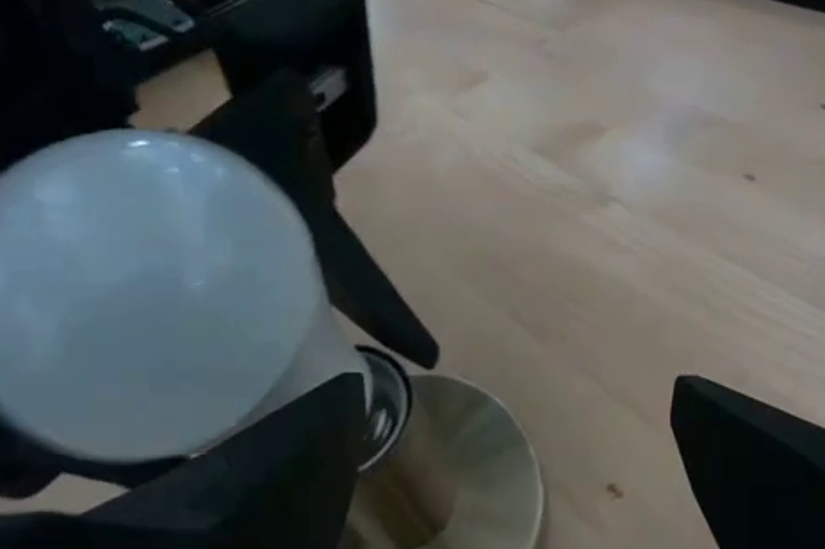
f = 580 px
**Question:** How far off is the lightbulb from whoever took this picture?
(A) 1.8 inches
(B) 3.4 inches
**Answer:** B

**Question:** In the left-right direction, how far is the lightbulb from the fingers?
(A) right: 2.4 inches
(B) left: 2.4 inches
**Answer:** B

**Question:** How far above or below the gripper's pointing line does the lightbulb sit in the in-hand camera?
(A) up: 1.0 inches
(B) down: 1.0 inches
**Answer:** A

